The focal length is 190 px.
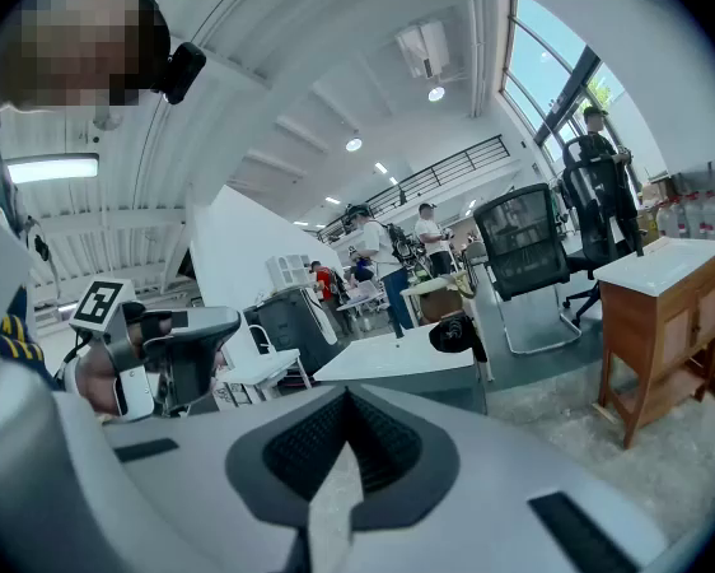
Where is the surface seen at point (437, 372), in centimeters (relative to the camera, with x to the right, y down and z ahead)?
(26.8, 28.6, 58.4)

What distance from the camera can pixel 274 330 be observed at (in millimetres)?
1971

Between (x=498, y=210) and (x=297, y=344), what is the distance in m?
2.043

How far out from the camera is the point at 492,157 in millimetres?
4415

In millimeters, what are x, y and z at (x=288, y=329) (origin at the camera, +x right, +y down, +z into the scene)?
(-733, 451, 1921)

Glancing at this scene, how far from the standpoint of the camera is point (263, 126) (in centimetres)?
121.9

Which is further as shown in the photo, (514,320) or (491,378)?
(514,320)

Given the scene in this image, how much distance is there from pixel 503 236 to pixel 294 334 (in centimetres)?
197.0

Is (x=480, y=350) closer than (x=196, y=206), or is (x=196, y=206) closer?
(x=480, y=350)

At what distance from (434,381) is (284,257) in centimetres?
357.1

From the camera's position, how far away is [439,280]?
3.171 ft

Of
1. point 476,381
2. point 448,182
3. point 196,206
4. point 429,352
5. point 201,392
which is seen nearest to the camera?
point 201,392

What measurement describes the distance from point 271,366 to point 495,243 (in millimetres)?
1765

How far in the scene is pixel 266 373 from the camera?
4.024ft

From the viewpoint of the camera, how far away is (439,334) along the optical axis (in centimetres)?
80.0

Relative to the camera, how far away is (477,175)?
4705mm

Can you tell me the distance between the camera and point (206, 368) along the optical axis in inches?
6.85

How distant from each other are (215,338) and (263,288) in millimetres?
3251

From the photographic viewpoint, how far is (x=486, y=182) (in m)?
4.666

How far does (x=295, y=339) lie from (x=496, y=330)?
76.78 inches

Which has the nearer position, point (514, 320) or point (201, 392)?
point (201, 392)

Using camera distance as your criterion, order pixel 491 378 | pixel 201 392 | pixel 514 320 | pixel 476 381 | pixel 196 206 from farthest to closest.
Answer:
1. pixel 196 206
2. pixel 514 320
3. pixel 491 378
4. pixel 476 381
5. pixel 201 392

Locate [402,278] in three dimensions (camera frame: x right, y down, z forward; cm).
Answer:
(37.8, -7.0, 158.1)
